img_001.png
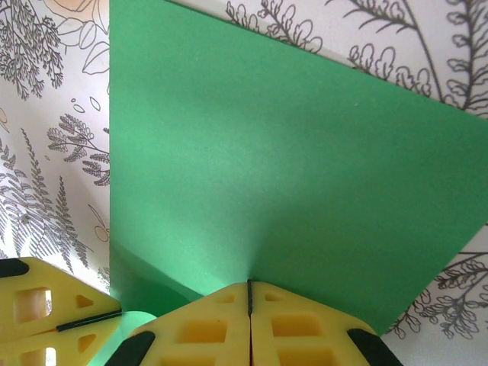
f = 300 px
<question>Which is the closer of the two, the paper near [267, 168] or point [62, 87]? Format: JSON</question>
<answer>{"result": "paper near [267, 168]"}</answer>
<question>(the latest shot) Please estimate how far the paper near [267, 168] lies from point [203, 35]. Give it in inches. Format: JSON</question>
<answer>{"result_in": 1.4}</answer>
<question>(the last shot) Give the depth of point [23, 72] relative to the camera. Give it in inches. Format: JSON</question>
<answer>{"result_in": 4.5}</answer>
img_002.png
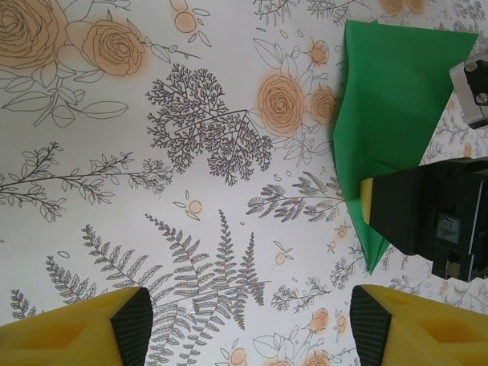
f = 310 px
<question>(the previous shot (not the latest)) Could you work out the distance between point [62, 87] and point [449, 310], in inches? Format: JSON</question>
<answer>{"result_in": 5.2}</answer>
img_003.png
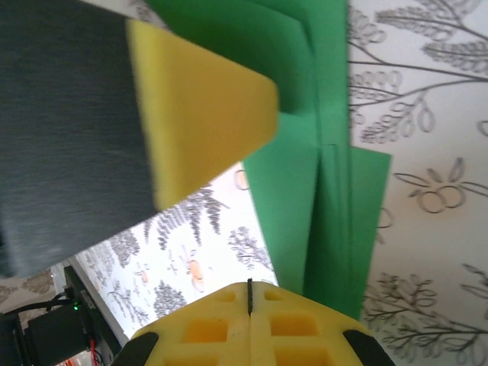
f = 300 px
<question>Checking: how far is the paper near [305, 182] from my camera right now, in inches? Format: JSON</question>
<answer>{"result_in": 3.6}</answer>
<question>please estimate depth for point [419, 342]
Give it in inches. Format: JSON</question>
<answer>{"result_in": 2.9}</answer>
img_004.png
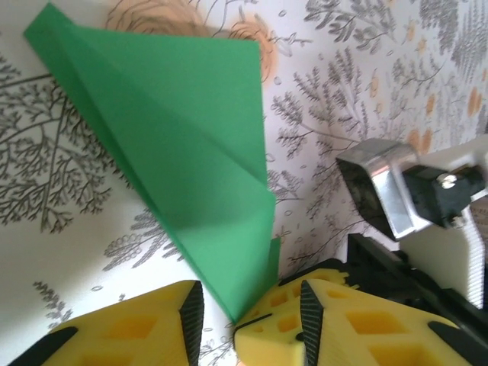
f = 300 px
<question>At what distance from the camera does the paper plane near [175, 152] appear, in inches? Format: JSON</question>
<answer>{"result_in": 4.2}</answer>
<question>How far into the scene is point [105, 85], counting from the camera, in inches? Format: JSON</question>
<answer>{"result_in": 3.5}</answer>
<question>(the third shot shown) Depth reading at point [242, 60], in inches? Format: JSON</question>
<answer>{"result_in": 3.8}</answer>
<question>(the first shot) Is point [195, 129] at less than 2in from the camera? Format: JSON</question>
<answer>{"result": false}</answer>
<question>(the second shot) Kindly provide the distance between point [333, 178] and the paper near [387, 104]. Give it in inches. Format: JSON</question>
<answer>{"result_in": 2.9}</answer>
